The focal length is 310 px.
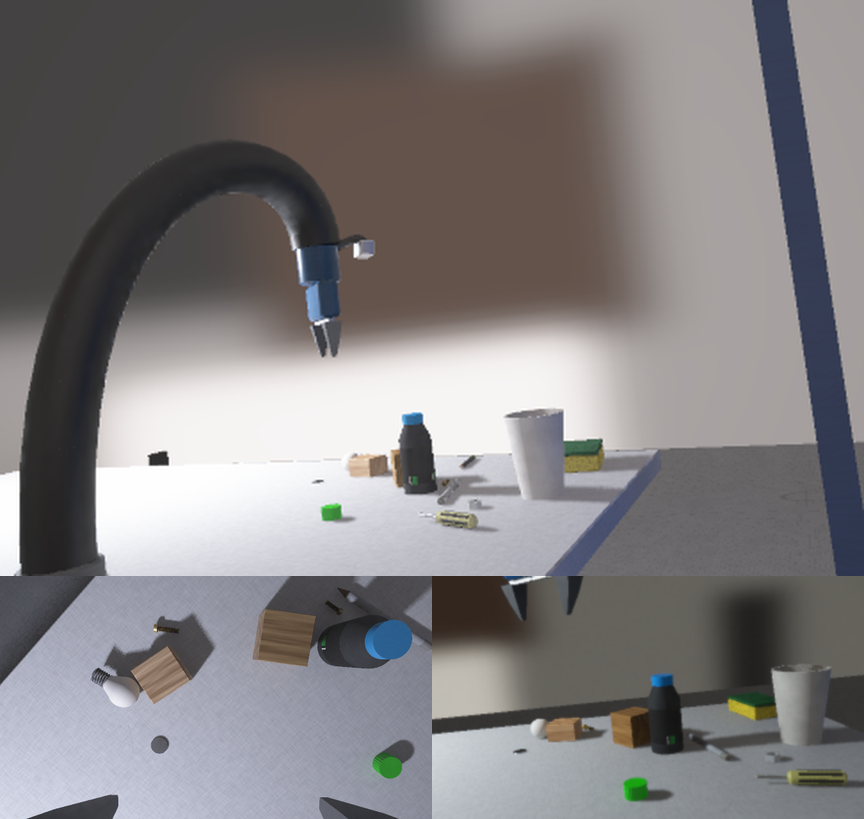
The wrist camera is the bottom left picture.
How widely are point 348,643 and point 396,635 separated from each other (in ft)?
0.12

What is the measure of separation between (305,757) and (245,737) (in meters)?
0.07

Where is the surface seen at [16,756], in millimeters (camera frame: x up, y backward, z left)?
(-71, -364, 238)

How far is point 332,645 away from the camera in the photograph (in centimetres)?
29.7

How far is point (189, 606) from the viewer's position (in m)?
0.34

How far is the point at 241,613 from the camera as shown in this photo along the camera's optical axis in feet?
1.11

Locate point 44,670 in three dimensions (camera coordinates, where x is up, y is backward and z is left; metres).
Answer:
(0.031, -0.350, 0.196)

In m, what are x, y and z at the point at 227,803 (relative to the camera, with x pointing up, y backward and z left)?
(-0.127, -0.368, -0.014)

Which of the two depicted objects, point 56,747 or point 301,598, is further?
point 56,747

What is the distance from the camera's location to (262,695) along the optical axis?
13.80 inches

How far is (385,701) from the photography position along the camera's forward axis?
0.35m

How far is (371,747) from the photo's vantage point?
35.7cm

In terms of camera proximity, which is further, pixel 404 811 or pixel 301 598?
pixel 404 811

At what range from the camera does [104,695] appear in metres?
0.35

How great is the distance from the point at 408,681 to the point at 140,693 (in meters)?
0.30

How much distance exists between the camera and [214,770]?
1.190ft

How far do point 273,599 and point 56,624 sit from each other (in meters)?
0.24

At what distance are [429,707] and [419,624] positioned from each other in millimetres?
94

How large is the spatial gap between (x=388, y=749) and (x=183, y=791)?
0.806ft

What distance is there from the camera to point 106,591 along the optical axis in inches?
13.29
